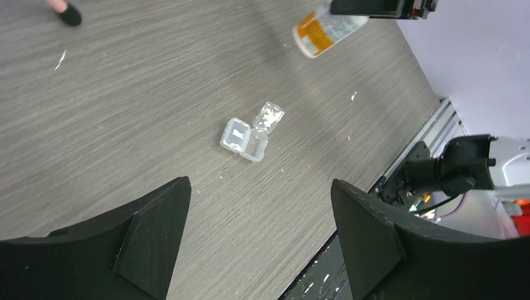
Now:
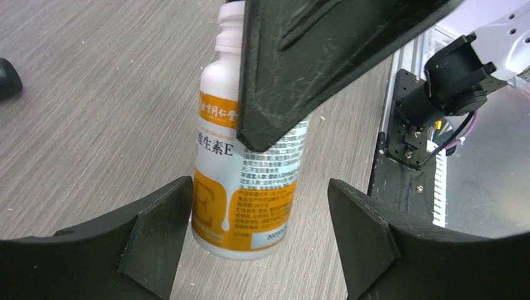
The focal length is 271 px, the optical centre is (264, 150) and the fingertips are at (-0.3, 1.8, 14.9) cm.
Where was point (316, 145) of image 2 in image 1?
[333, 154]
